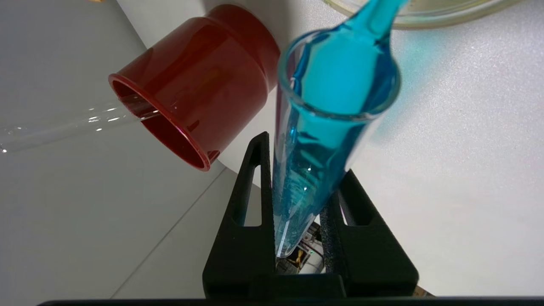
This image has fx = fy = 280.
the dark red cup at (x=204, y=85), width

About 7.3 centimetres.

Give me the longest visible dimension of the dark red cup at (x=204, y=85).

I'd guess 11.6 centimetres.

What's the distance to the dark red cup at (x=204, y=85) from the camera position?

15.6 centimetres from the camera.

